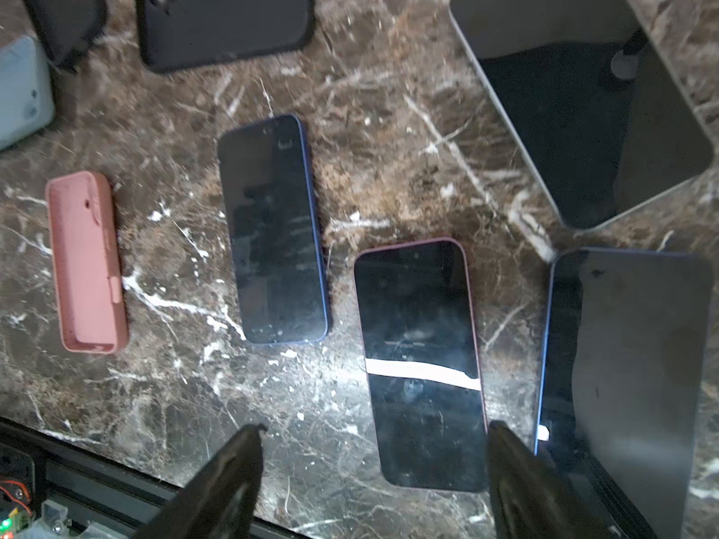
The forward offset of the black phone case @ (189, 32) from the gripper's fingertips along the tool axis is 22 centimeters.
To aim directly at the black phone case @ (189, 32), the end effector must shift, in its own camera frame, up.
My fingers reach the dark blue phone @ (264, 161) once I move 7 centimeters left, 5 centimeters up and 16 centimeters forward.
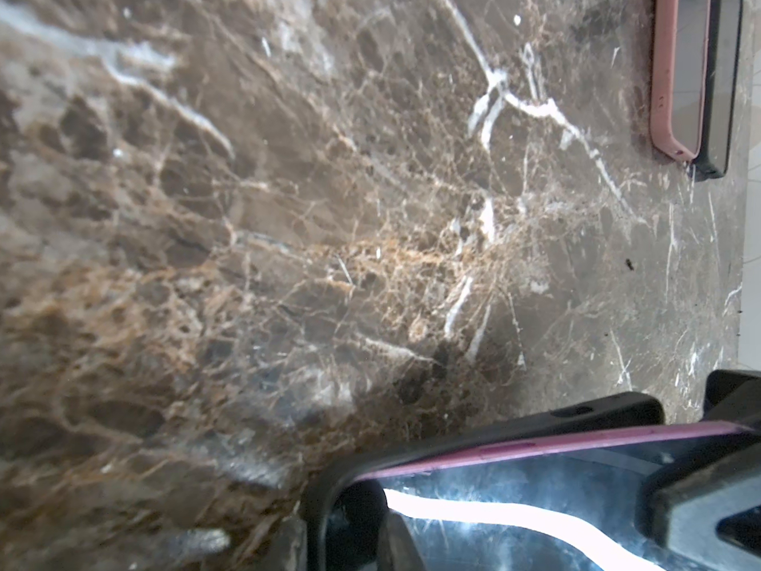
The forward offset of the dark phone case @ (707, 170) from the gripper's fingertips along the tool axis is 27 centimeters.
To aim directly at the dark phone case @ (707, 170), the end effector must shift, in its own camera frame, up.
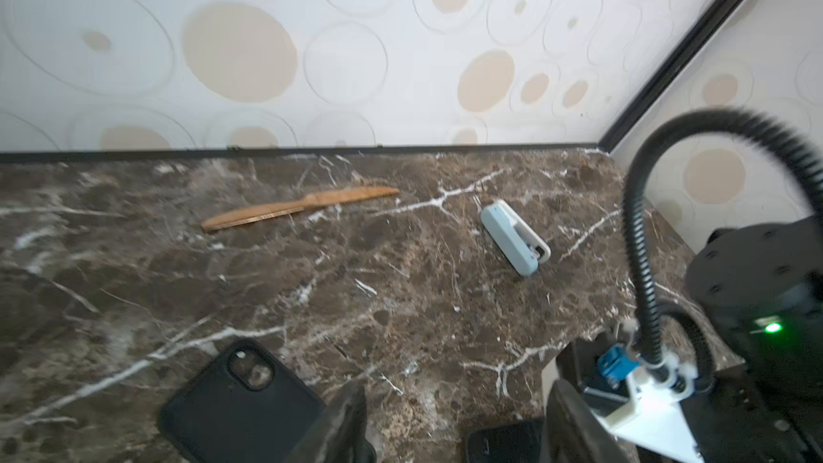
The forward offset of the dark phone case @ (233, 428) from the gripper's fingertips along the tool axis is 9 centimeters.
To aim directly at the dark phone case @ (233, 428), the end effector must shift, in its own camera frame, down.
